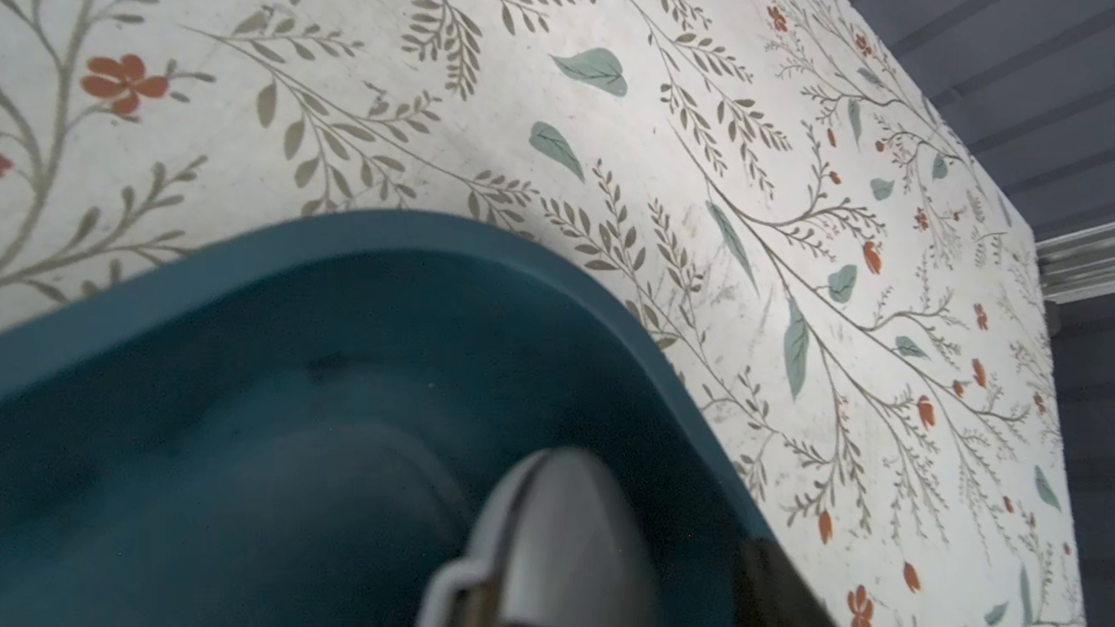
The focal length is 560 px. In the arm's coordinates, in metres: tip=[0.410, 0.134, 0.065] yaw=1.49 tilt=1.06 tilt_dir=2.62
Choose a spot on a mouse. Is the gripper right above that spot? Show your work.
Mouse: at (540, 606)
Spot straight below the gripper: (489, 555)
Error right in the image: about -0.023 m (measured parallel to the ground, though from here the point appears right of the landing spot)
Error up in the image: about -0.003 m
Image right, in the arm's axes = (cos(yaw), sin(yaw)) = (cos(1.49), sin(1.49)) = (0.081, 0.997)
Image up, in the arm's axes = (-sin(yaw), cos(yaw)) = (-0.997, 0.081)
Move = error right * image right + error up * image up = -0.023 * (0.081, 0.997) + (-0.003) * (-0.997, 0.081) = (0.001, -0.023) m
New position = tip + move = (0.410, 0.134) + (0.001, -0.023) = (0.411, 0.111) m
Distance to move = sqrt(0.001^2 + (-0.023)^2) = 0.023 m
Lined up (within 0.02 m)? 0.023 >= 0.02, so no
